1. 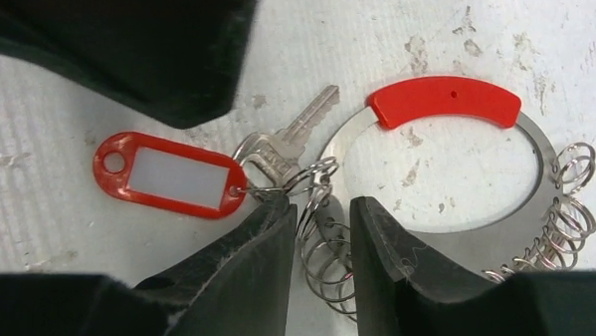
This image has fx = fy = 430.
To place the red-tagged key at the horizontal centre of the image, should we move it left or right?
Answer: Right
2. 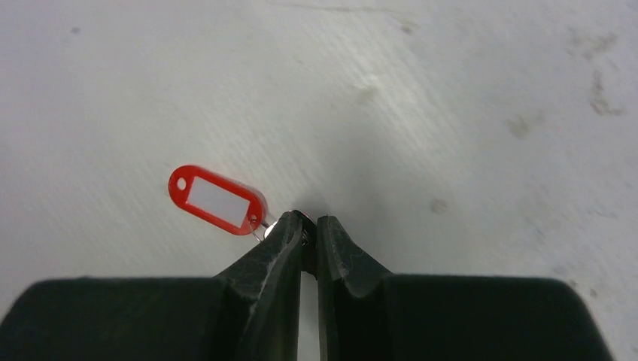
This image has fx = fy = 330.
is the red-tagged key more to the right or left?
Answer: Left
